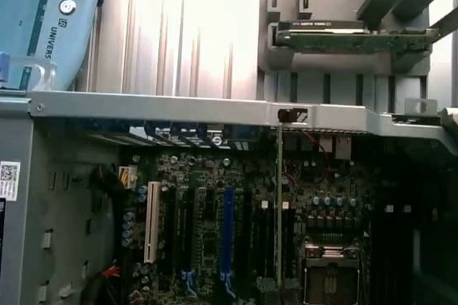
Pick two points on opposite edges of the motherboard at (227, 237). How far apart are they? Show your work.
True size ~ 27.4 cm
Endpoints: (122, 246), (368, 227)
Size in the image = sqrt((368 - 122)**2 + (246 - 227)**2) = 247 px
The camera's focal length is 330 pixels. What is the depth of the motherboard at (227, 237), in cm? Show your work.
Distance = focal length * true size / size in the image = 330 * 27.4 / 247 = 36.6 cm
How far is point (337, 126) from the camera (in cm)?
22.3
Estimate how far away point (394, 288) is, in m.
0.37
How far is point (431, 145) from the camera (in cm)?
27.2
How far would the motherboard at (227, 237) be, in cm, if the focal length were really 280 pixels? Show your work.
Distance = focal length * true size / size in the image = 280 * 27.4 / 247 = 31.1 cm
